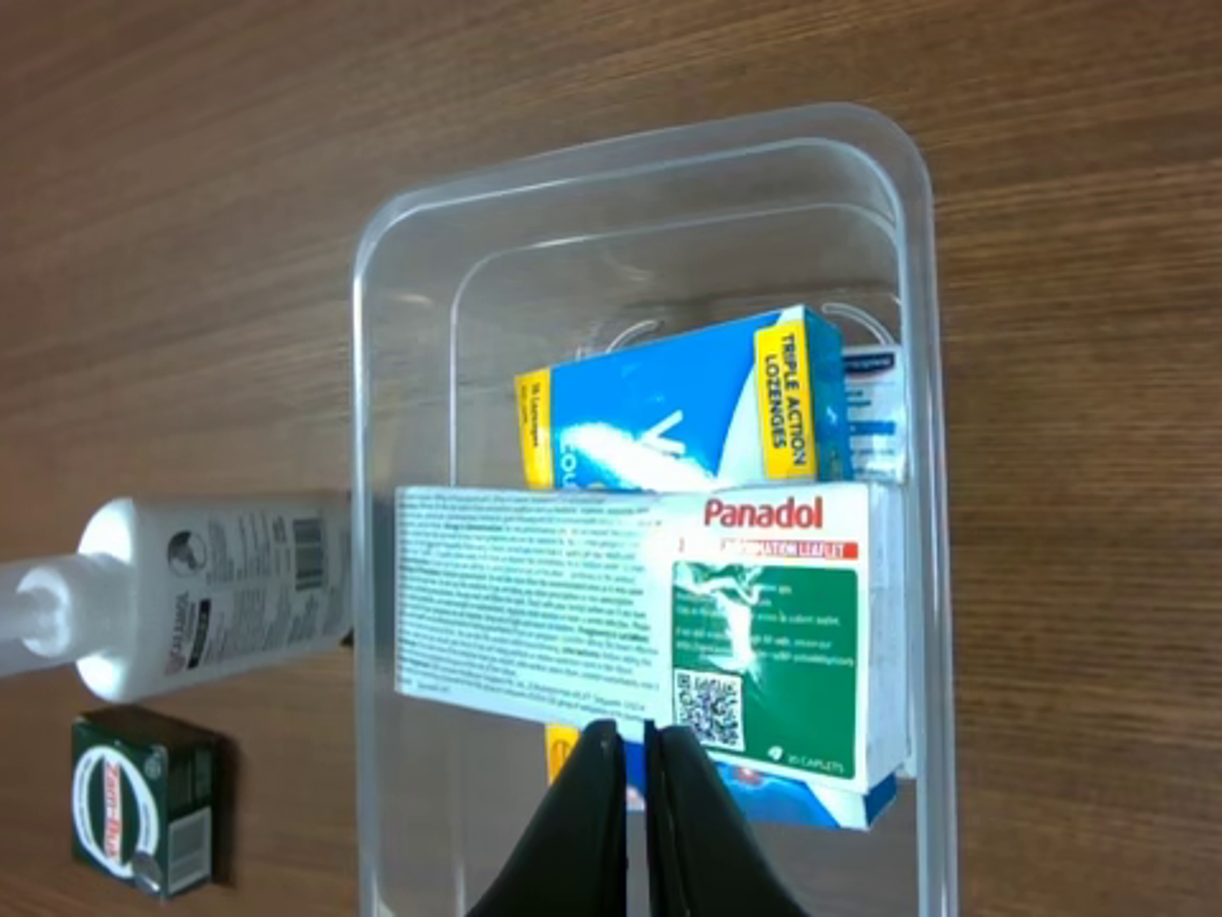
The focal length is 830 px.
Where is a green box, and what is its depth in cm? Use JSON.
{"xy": [143, 755], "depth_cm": 32.7}
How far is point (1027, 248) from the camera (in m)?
0.229
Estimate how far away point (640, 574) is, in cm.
16.7
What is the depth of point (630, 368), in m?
0.213
